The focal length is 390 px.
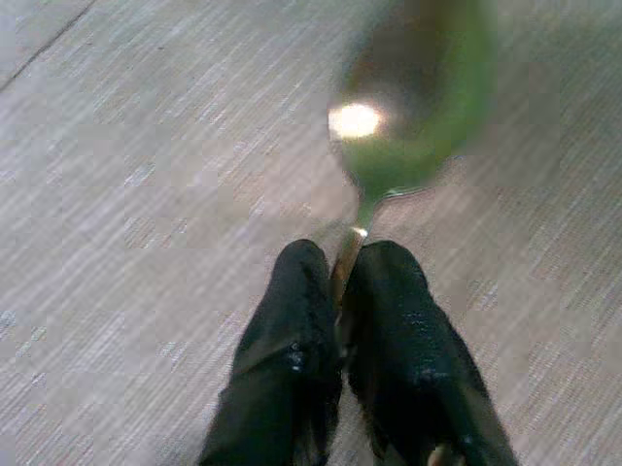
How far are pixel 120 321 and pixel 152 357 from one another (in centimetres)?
1.4

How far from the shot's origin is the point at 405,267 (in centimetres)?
8.4

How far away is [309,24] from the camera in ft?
0.405

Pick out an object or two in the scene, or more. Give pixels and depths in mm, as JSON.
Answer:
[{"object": "spoon", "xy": [414, 108], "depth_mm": 115}]

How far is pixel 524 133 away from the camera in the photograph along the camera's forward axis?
0.111 metres

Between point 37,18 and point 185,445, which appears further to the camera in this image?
point 37,18

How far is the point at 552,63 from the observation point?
11.6 centimetres

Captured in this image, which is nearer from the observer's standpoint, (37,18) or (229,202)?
(229,202)

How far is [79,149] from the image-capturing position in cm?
12.1

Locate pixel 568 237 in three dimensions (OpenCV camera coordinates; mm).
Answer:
(69, 2, 105)

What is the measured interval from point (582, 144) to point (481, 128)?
28 millimetres

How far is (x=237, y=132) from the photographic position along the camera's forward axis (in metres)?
0.118

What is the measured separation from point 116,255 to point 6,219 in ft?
0.123

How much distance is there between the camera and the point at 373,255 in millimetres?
91

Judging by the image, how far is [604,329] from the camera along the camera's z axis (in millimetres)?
99

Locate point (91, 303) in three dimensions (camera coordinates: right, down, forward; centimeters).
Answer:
(-6.1, 2.1, 10.9)

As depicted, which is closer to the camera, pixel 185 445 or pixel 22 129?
pixel 185 445

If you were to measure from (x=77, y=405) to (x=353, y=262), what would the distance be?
81 millimetres
